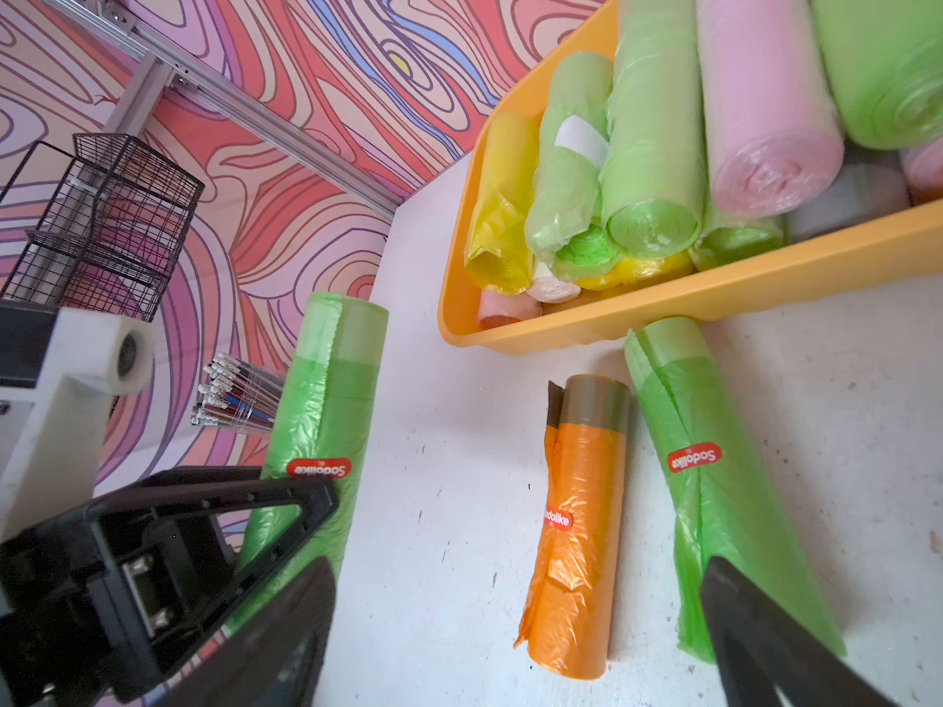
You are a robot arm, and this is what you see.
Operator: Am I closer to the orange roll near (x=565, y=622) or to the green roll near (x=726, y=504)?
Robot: The green roll
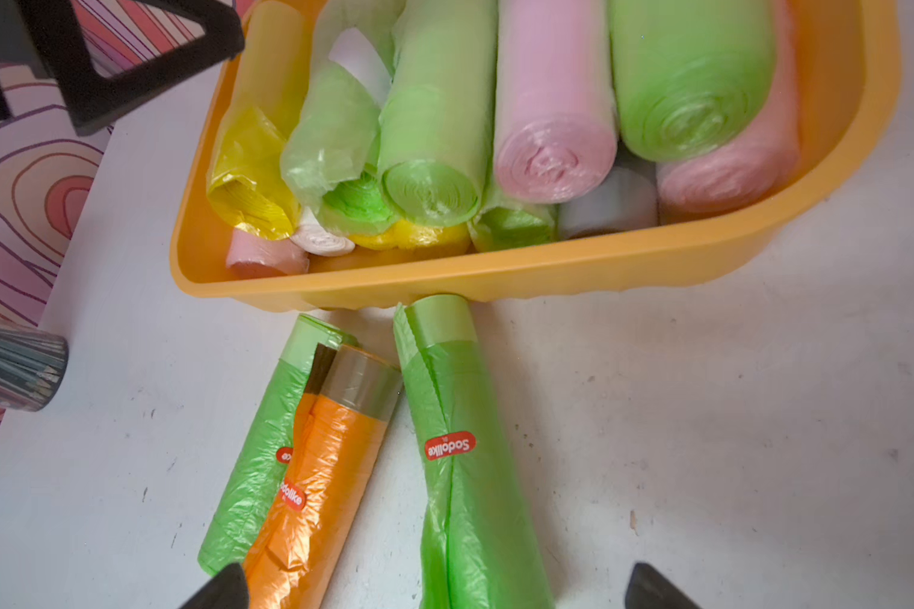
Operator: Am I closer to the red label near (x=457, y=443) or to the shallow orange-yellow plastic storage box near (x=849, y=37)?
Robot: The red label
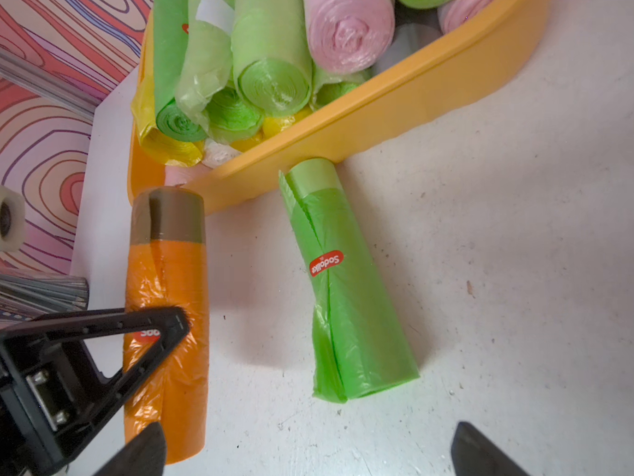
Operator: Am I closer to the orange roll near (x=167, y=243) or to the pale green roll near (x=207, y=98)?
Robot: The orange roll
